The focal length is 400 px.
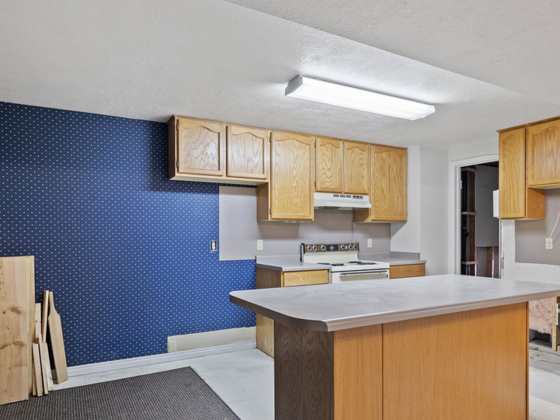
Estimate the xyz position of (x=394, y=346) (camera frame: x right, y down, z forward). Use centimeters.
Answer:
(57, 68, 193)

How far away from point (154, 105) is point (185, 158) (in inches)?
20.8

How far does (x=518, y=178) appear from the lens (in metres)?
3.88

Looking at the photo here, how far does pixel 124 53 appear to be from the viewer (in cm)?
259

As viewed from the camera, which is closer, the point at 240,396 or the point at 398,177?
the point at 240,396

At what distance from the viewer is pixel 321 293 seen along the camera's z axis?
7.51ft

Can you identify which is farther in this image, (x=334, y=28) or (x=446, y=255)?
(x=446, y=255)

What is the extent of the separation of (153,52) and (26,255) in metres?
2.15

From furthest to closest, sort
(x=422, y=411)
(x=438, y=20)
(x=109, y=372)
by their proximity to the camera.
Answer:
(x=109, y=372) > (x=422, y=411) > (x=438, y=20)

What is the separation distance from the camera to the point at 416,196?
4.98 m

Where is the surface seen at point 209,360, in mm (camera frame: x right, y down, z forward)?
(-683, 1478, 3969)

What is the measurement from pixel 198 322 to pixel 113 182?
1594 mm

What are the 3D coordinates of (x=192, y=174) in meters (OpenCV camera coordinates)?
(-0.80, -0.33, 3.88)

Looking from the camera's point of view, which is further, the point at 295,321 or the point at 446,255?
the point at 446,255

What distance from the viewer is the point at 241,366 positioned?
377 centimetres

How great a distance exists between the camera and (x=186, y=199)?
4225 millimetres

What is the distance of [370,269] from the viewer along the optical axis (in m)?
4.35

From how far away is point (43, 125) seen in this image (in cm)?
369

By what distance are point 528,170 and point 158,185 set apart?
143 inches

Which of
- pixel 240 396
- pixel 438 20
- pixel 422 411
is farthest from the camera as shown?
pixel 240 396

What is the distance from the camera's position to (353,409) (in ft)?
5.91

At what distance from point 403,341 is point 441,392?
42 cm

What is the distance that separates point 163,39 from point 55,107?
5.91ft
